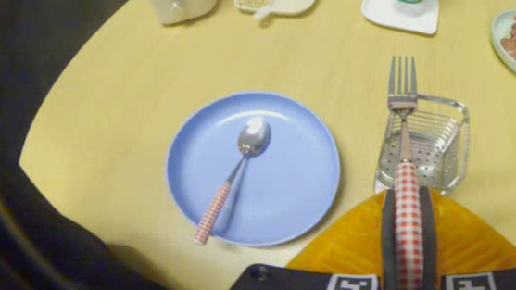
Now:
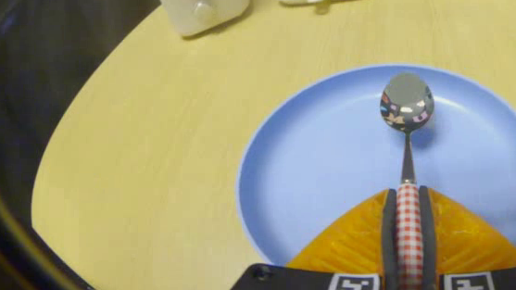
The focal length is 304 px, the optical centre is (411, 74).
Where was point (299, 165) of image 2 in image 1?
[206, 150]
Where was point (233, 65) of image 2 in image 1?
[190, 61]
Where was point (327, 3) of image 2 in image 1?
[271, 17]
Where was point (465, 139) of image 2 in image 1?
[304, 159]
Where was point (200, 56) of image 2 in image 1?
[170, 44]
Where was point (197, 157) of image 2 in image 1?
[154, 129]
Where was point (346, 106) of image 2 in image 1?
[243, 117]
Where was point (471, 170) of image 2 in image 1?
[297, 180]
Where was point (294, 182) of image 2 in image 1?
[201, 159]
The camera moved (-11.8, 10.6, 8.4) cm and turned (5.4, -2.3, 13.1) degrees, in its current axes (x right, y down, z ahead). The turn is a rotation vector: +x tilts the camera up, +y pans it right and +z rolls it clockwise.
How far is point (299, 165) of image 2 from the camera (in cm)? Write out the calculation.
In image 1: (206, 150)
Lens distortion: too large to triangulate
Depth by eye ≈ 20.4 cm
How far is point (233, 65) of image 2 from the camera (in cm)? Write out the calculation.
In image 1: (190, 61)
Lens distortion: too large to triangulate
Depth by eye ≈ 32.0 cm
